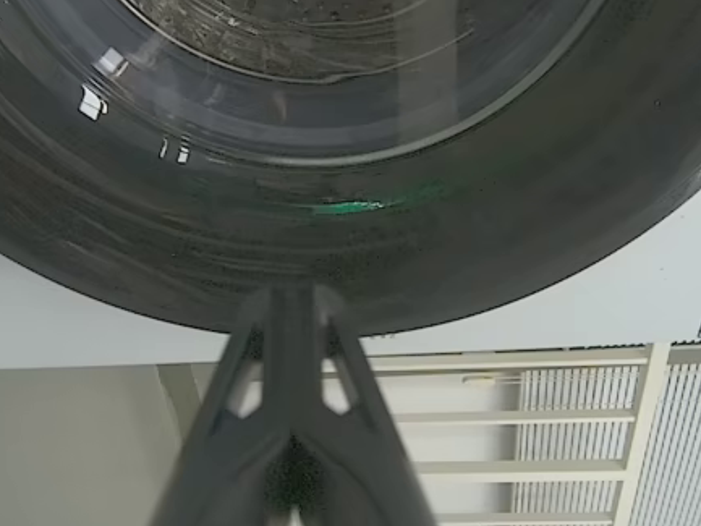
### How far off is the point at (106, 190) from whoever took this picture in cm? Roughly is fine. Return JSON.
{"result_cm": 41}

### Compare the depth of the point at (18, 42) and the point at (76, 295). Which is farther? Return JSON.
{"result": "point at (76, 295)"}

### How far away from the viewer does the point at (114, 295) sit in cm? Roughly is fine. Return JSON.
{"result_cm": 41}

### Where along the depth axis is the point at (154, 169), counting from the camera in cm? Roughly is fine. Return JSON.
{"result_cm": 41}

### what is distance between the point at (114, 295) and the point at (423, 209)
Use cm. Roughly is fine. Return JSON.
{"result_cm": 17}

